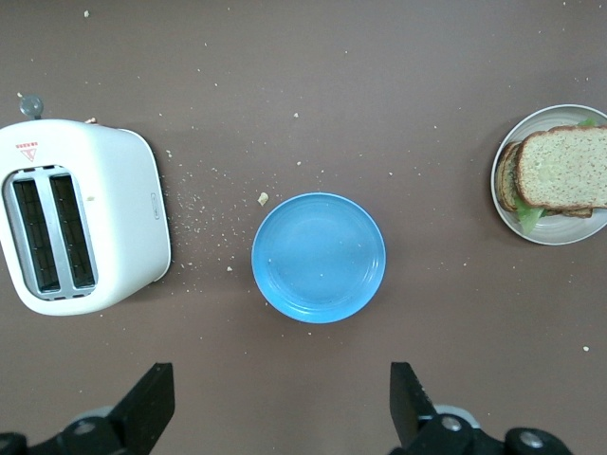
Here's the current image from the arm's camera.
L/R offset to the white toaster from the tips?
23 centimetres left.

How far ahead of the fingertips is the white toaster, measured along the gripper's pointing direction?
24 centimetres along the approach axis.

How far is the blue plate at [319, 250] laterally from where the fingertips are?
Roughly 3 centimetres right for the blue plate.

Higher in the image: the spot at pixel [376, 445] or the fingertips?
The fingertips are higher in the image.

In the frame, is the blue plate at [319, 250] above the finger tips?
Yes.

